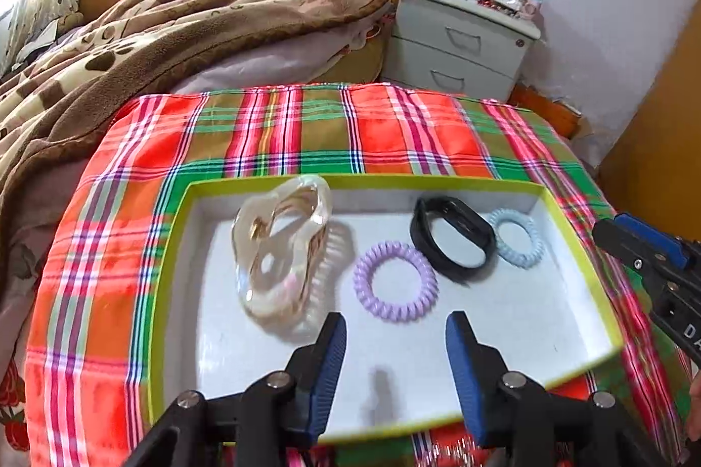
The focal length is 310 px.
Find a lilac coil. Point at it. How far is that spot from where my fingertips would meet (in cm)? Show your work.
Where the fingertips would meet: at (394, 320), depth ~ 13.1 cm
Lilac coil: at (394, 313), depth ~ 17.7 cm
Forward = object depth - fingertip depth = 17.7 - 13.1 = 4.6 cm
Right of the fingertips ~ 0.0 cm
Down from the fingertips ~ 0.8 cm
Total distance = sqrt(forward**2 + right**2 + down**2) = sqrt(4.6**2 + 0.0**2 + 0.8**2) = 4.7 cm
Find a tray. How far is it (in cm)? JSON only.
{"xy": [549, 317], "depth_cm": 20.3}
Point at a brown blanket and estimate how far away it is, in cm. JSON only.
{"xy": [186, 18], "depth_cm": 52.8}
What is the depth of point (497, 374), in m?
0.082
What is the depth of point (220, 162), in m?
0.224
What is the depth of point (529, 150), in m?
0.330
